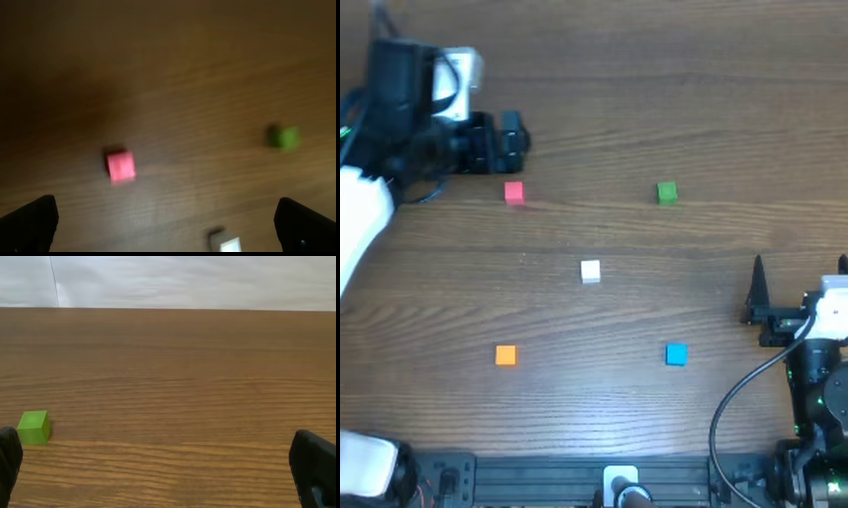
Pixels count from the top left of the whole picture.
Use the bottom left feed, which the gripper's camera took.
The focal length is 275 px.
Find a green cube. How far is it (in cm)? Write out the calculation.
Pixel: (34, 427)
Endpoints: (33, 411), (33, 444)
Apparent size = 444 − 411 = 33 px
Actual size ≈ 3.7 cm
Depth = focal length × actual size / apparent size = 275 × 3.7 / 33 = 30.8 cm
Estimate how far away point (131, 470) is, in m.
0.280
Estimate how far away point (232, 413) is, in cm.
35.1
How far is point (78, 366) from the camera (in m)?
0.438
